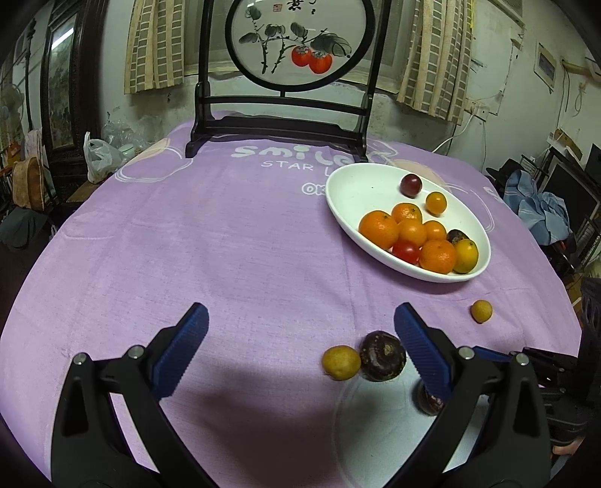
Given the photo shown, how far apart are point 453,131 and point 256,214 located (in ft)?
3.859

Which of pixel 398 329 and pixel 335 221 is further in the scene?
pixel 335 221

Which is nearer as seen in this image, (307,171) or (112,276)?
(112,276)

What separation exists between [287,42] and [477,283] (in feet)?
1.628

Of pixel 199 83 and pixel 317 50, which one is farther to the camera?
pixel 199 83

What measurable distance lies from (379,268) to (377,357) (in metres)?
0.109

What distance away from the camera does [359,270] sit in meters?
0.231

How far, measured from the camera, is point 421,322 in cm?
8.6

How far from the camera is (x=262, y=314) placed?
18.3 centimetres

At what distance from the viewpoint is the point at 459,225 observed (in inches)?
12.20

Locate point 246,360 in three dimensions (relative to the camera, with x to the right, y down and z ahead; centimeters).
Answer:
(-4.0, 9.1, 15.2)

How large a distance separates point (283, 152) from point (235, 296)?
31.2 cm

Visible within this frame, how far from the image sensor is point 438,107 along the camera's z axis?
2.363 feet

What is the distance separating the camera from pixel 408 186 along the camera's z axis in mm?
342

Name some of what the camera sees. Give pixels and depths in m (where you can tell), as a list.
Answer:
- dark fruit [383,360]: 0.144 m
- white plastic bag [100,158]
- white plate [349,203]: 0.313 m
- yellow fruit [340,362]: 0.141 m
- black wooden stand [286,124]: 0.430 m

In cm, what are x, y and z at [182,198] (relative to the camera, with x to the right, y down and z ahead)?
(-15.9, -5.3, 27.9)

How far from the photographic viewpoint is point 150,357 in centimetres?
6.2

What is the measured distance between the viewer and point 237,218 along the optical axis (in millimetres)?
266
